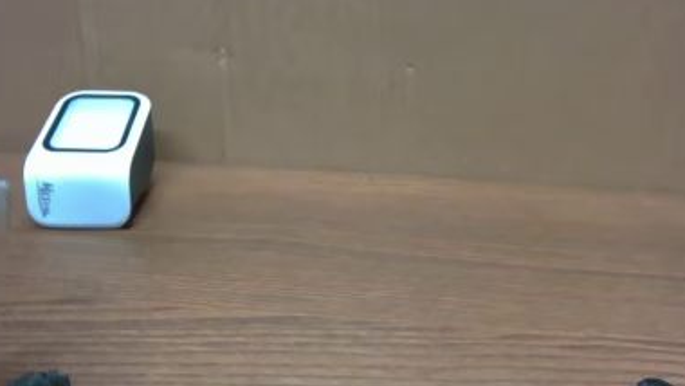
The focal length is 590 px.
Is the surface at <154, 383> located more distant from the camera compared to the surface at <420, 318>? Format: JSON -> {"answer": false}
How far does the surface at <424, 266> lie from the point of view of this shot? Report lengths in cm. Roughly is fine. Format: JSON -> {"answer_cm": 47}
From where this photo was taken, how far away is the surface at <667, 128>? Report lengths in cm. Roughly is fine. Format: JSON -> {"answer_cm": 59}
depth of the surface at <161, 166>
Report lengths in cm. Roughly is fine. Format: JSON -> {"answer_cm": 64}
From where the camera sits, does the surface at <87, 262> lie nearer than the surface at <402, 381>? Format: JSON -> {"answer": false}
